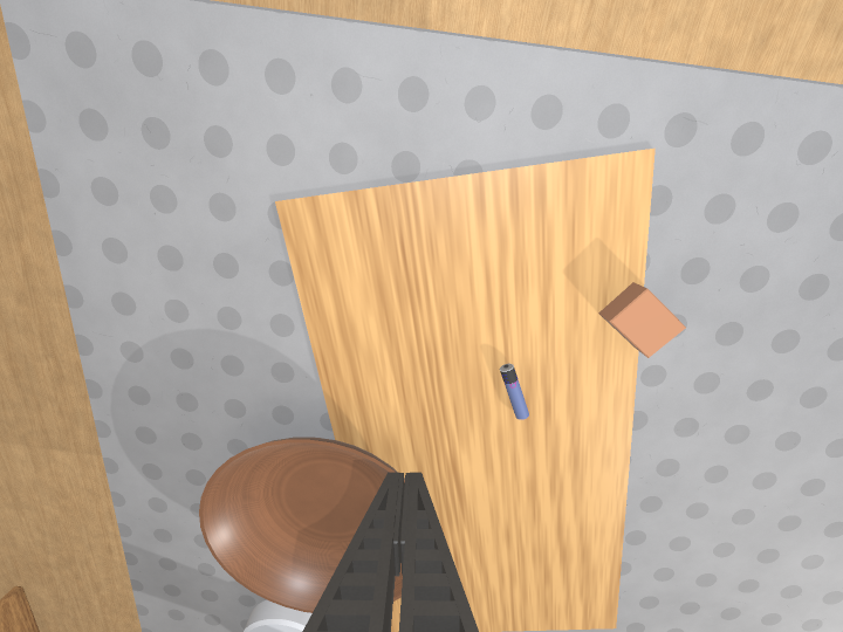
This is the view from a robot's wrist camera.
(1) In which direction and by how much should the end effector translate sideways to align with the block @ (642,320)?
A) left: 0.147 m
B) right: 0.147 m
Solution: B
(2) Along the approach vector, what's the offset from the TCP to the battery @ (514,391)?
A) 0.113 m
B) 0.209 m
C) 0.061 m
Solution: A
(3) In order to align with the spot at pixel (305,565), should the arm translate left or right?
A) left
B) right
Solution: A
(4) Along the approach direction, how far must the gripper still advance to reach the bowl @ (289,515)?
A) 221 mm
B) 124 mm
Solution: B
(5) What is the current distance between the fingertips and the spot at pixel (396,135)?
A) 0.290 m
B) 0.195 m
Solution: B
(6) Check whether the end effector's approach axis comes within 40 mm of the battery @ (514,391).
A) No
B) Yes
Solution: A
